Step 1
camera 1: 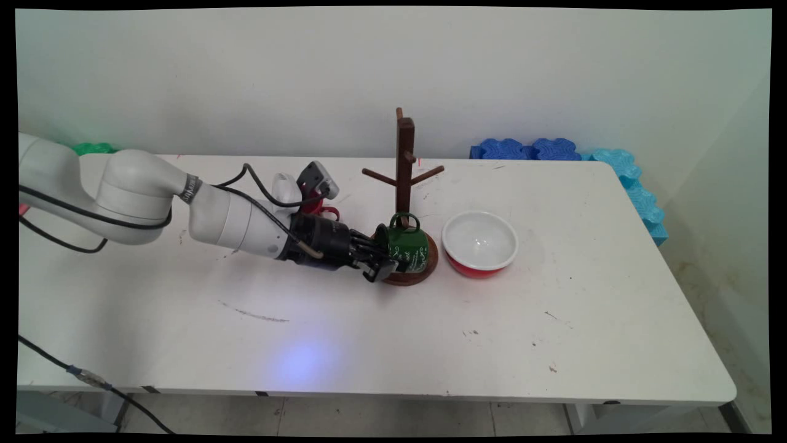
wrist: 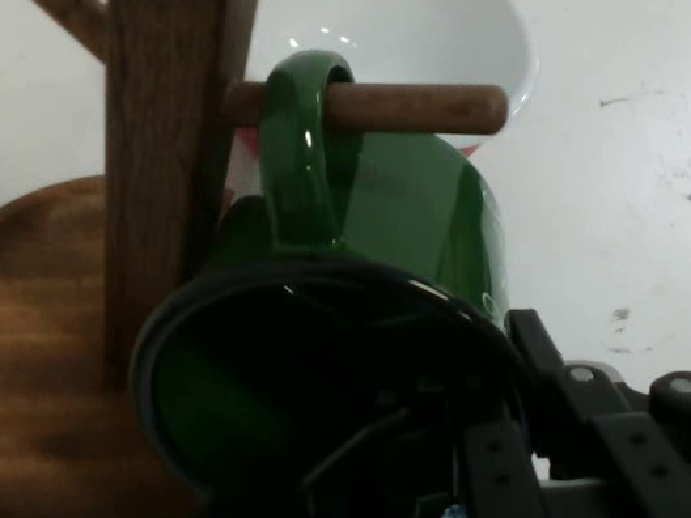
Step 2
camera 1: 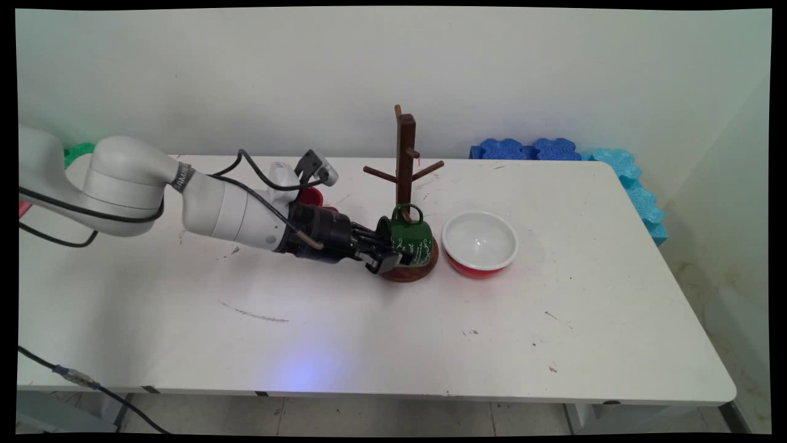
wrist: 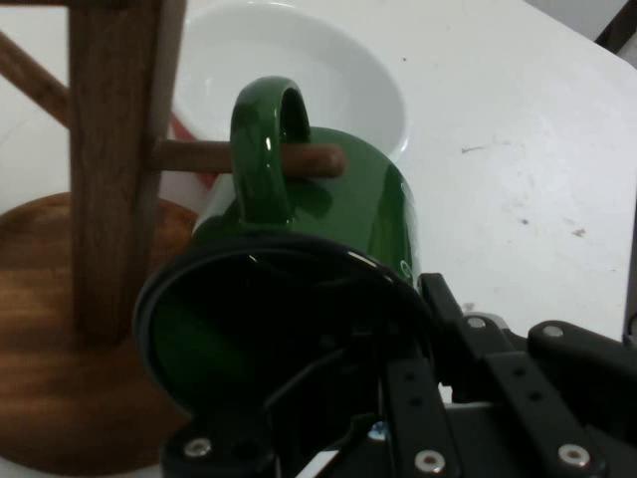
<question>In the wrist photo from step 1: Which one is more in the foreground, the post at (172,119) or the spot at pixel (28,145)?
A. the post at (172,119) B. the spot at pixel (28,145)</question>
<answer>A.</answer>
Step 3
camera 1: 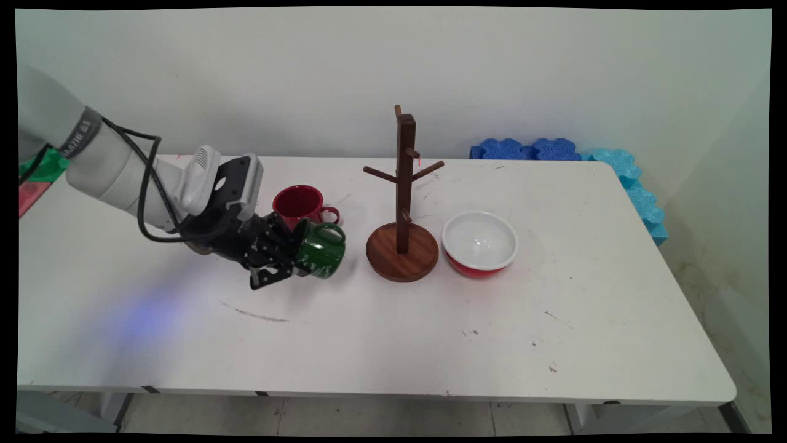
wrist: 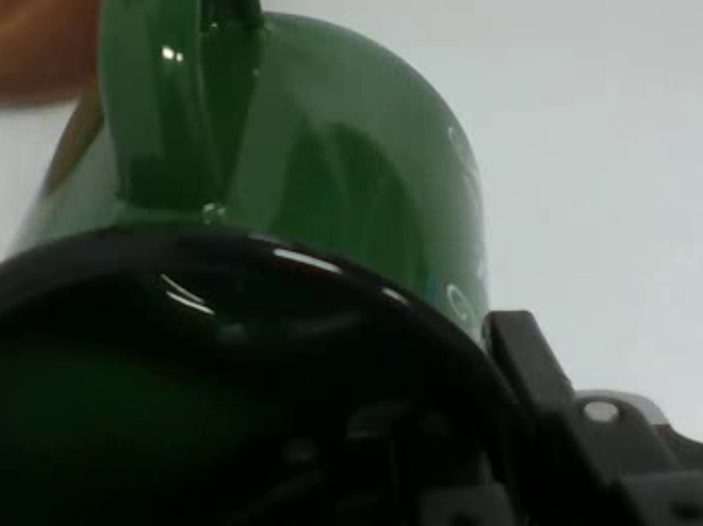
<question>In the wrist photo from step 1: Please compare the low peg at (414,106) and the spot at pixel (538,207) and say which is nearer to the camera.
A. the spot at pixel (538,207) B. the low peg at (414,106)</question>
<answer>B.</answer>
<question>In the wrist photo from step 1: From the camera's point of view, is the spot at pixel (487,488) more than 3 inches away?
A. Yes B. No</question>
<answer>A.</answer>
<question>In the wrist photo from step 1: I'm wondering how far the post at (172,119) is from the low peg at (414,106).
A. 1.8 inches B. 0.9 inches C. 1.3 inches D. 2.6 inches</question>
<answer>A.</answer>
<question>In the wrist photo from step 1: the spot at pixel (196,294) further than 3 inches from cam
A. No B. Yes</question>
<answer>B.</answer>
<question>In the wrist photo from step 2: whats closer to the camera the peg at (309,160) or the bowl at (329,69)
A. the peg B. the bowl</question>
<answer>A.</answer>
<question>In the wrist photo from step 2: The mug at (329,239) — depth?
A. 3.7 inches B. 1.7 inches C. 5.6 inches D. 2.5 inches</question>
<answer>C.</answer>
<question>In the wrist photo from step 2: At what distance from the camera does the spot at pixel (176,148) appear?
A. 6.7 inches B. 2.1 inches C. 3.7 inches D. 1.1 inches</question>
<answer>A.</answer>
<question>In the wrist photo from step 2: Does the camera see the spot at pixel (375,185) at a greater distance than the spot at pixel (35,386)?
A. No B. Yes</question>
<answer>A.</answer>
